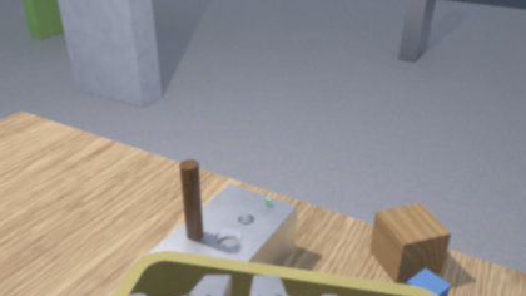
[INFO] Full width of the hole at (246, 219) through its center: 13mm
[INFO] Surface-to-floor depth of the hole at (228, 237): 8mm
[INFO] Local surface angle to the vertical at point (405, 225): 90 degrees
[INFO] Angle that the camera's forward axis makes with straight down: 61 degrees
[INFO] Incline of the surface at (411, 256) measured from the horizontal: 90 degrees
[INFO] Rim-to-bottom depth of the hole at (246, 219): 9mm
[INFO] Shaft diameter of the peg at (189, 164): 13mm
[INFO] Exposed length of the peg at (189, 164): 63mm
